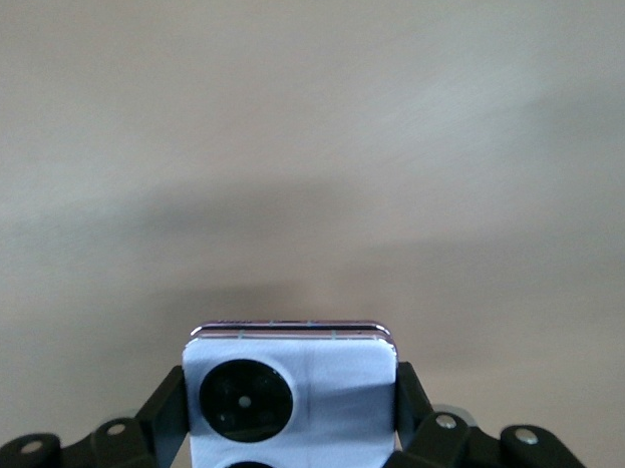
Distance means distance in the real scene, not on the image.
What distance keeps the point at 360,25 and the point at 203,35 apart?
3.77 inches

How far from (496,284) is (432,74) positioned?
14.1 centimetres

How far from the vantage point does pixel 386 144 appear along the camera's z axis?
24.2 cm

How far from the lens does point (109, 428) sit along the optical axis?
0.11m

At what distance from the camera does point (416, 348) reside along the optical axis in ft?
0.87

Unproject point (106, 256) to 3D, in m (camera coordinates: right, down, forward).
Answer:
(-0.138, 0.015, 0.262)

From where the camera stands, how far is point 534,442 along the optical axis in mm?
95

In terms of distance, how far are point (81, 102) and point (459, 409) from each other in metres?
0.32

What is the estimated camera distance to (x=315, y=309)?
26.2 cm

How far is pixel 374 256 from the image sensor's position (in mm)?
255

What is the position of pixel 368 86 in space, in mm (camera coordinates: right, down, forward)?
(35, -90, 237)

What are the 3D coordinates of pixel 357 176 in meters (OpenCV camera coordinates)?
(0.029, -0.036, 0.246)

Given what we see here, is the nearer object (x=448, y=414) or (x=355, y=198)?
(x=448, y=414)

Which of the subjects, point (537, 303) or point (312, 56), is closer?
point (312, 56)

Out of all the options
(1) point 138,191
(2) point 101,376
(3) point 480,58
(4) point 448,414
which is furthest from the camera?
(2) point 101,376

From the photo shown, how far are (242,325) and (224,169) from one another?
0.444 feet

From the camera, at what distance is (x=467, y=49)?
0.757 ft

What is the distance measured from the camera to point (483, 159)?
9.51 inches

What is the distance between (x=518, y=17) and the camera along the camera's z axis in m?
0.23

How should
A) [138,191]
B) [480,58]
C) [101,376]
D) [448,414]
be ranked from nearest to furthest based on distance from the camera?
[448,414]
[480,58]
[138,191]
[101,376]

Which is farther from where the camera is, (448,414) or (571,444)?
(571,444)

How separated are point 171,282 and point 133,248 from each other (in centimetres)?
3.3

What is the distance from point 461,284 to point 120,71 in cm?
25.7
